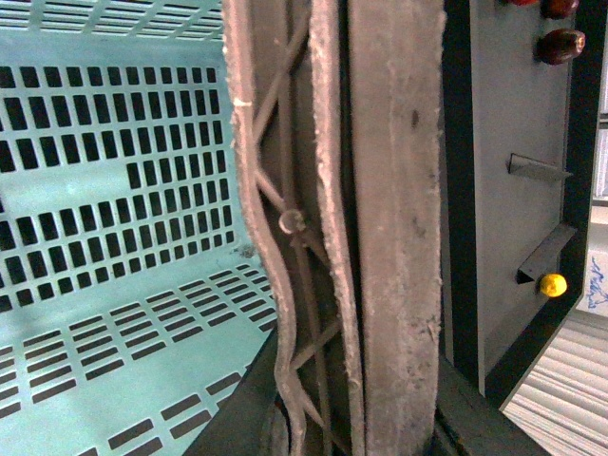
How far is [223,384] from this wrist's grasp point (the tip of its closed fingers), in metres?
0.182

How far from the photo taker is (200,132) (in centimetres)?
33.4

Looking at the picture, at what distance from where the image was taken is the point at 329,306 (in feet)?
0.240

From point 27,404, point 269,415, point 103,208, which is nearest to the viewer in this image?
point 269,415

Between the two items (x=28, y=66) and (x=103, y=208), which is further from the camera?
(x=103, y=208)

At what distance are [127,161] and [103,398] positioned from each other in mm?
178

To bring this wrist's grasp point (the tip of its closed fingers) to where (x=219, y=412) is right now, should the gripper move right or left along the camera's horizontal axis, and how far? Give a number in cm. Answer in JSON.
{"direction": "left", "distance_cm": 2.3}

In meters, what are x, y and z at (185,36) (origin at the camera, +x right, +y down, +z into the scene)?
(-0.088, -0.146, 0.280)

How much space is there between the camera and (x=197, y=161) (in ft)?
1.115

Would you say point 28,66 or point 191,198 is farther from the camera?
point 191,198

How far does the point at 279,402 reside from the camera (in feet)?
0.229

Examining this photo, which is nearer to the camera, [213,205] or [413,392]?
[413,392]

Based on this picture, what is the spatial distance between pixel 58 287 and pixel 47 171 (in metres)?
0.090

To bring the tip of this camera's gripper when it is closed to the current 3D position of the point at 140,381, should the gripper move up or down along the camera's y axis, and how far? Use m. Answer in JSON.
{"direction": "down", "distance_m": 0.078}

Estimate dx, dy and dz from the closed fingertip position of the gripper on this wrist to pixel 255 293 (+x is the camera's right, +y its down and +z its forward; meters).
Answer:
(-0.052, 0.033, 0.237)

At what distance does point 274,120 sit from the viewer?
0.238ft

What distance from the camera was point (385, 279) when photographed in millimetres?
70

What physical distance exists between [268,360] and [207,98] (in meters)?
0.296

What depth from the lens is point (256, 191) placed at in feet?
0.240

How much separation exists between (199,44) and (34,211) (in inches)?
6.93

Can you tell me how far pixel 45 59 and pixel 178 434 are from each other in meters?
0.259

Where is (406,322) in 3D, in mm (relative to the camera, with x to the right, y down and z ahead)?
(19, 17, 70)

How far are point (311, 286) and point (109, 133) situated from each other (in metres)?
0.282

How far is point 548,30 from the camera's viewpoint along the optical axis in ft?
3.047

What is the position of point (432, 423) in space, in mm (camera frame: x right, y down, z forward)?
(23, 35, 68)

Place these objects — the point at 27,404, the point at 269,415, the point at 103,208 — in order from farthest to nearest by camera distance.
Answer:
the point at 103,208 → the point at 27,404 → the point at 269,415

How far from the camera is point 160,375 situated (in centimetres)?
25.6
